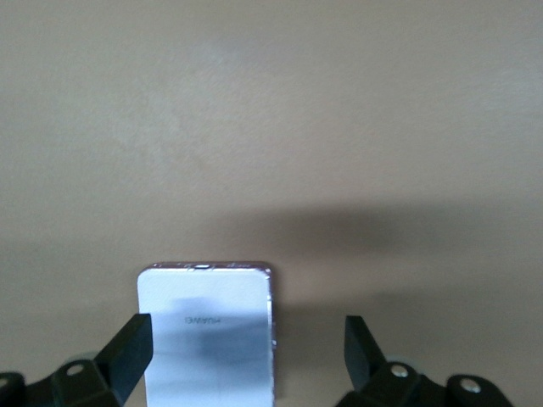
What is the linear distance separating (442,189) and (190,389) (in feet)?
0.598

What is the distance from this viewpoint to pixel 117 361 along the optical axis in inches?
4.60

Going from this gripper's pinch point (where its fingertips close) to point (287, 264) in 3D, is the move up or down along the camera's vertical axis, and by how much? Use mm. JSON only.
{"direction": "up", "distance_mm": 24}

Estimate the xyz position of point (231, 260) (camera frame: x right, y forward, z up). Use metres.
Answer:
(-0.025, 0.194, -0.033)

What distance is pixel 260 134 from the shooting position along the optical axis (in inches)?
7.37

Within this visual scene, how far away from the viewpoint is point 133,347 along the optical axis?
13.0 centimetres

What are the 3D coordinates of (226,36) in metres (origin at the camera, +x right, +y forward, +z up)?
(-0.027, 0.183, 0.095)

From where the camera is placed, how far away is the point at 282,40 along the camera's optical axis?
0.598 ft

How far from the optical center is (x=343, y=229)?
0.624 feet

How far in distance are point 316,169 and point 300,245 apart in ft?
0.148

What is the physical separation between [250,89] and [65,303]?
0.171 meters

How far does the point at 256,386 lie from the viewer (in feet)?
0.595

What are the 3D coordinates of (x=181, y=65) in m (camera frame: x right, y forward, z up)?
(-0.052, 0.185, 0.079)

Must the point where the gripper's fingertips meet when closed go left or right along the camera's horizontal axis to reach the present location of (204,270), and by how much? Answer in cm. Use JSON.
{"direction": "left", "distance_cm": 2.6}

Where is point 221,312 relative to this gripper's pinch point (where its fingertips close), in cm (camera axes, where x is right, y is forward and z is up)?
(-1.7, 1.5, 0.1)

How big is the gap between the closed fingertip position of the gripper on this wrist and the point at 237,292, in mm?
20

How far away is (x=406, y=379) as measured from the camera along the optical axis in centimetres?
10.0

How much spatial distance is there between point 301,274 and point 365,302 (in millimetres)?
41

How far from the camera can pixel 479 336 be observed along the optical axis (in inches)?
7.60

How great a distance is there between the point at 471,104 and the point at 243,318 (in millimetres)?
173

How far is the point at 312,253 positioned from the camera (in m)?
0.192

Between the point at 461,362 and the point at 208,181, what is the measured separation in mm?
185
